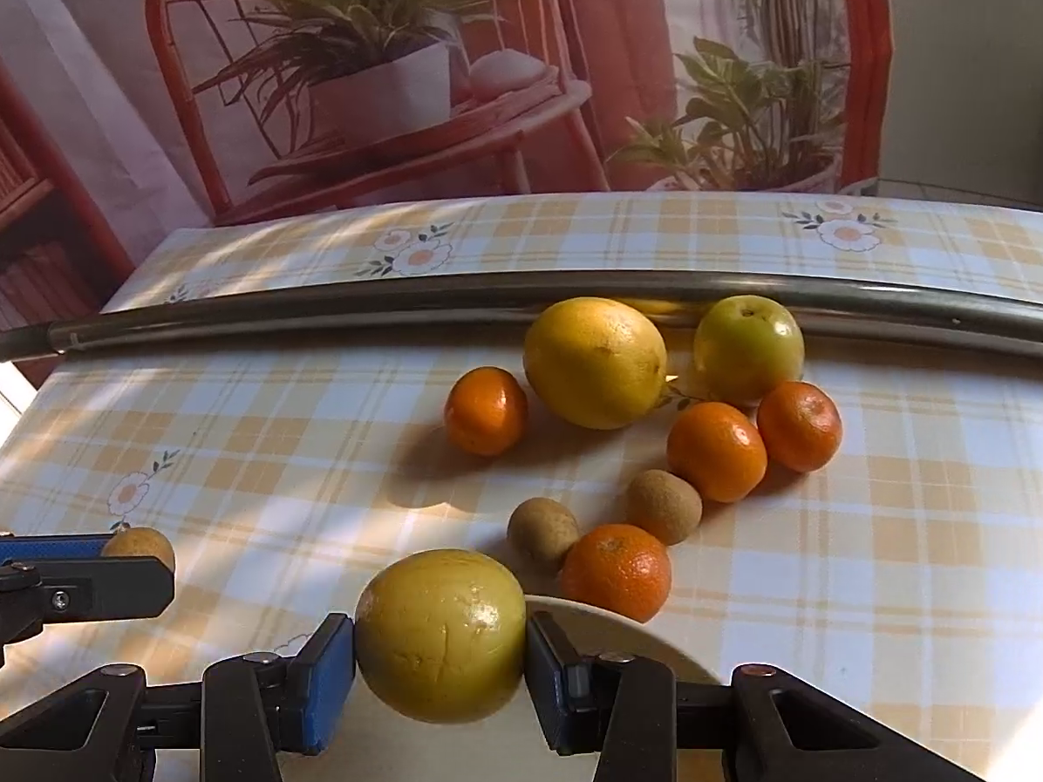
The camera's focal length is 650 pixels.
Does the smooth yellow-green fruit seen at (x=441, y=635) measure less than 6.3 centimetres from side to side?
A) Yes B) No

A

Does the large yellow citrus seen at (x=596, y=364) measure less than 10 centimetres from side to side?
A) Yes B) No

A

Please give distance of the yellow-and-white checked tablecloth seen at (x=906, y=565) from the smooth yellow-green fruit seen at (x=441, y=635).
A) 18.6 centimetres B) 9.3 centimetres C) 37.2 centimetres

A

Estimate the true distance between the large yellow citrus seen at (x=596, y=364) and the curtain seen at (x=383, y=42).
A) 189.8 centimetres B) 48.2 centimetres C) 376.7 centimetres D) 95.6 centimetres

B

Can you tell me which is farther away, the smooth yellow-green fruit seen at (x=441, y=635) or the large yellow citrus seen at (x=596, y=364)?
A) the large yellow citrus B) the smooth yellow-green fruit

A

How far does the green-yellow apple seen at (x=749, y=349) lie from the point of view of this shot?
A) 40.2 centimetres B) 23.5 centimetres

B

